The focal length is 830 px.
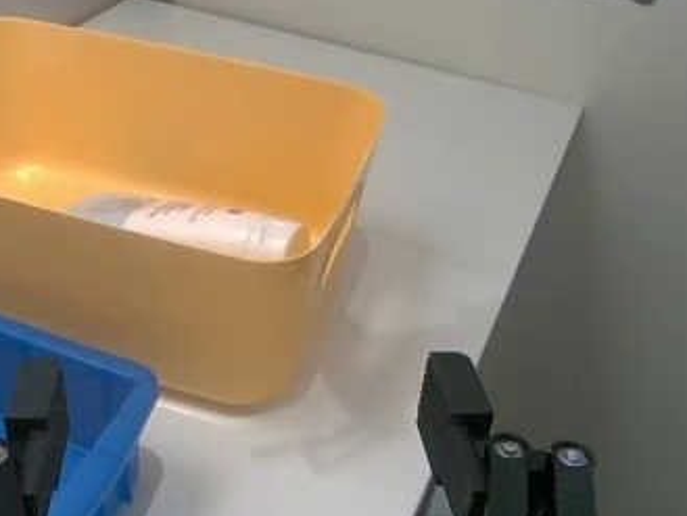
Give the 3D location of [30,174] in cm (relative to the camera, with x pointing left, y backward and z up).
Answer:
(23.8, -59.9, 6.4)

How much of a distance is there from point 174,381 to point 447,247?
11.27 inches

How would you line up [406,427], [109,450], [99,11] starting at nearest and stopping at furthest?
[109,450], [406,427], [99,11]

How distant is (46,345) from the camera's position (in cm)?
38.0

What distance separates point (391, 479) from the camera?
0.456m

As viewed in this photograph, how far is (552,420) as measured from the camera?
119.4 centimetres

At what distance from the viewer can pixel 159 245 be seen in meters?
0.364

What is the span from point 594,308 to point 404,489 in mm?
670

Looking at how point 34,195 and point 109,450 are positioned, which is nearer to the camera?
point 109,450

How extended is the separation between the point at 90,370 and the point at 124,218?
0.180 m

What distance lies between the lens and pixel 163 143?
57.0 cm

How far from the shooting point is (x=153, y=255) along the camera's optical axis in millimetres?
368

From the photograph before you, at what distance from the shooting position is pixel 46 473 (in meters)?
0.151

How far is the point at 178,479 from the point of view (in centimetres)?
42.4

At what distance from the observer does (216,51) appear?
0.885 metres

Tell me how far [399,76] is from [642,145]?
0.264 meters

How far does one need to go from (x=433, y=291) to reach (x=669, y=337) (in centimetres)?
56.1

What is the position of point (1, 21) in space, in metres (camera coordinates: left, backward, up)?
(0.225, -0.518, 0.156)

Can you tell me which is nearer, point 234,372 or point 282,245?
point 234,372

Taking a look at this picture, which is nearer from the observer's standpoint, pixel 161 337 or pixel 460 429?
pixel 460 429

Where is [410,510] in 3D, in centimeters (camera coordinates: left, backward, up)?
(-3.4, -44.1, -13.4)

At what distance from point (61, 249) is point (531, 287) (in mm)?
780

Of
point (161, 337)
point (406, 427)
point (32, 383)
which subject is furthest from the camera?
point (406, 427)
